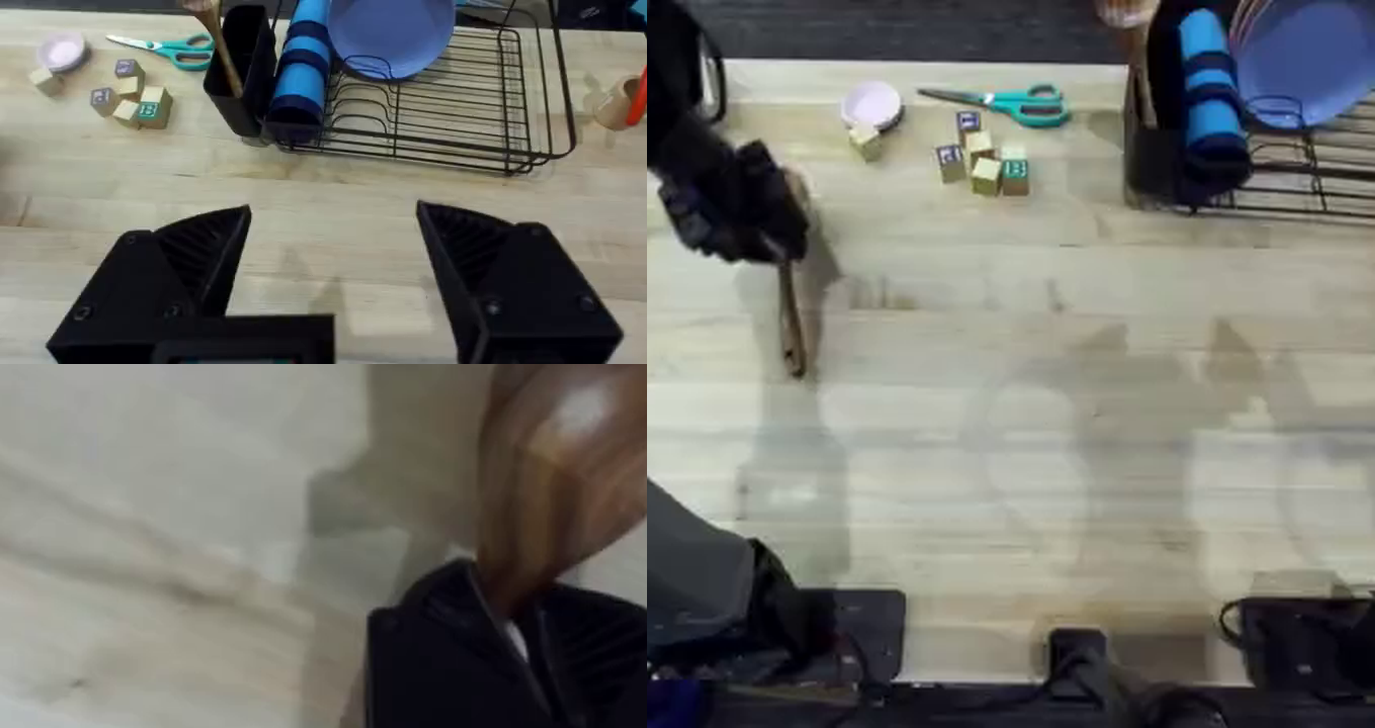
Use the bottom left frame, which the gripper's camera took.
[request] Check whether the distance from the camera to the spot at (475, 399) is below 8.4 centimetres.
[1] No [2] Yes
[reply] 1
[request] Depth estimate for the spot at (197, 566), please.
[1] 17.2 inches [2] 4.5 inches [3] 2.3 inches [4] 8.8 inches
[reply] 4
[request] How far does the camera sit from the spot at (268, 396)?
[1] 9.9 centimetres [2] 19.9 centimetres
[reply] 2
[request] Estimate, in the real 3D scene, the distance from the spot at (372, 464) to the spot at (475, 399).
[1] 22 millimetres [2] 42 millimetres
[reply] 2
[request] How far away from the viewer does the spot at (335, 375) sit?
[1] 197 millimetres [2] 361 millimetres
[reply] 1
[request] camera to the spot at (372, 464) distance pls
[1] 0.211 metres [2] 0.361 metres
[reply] 1
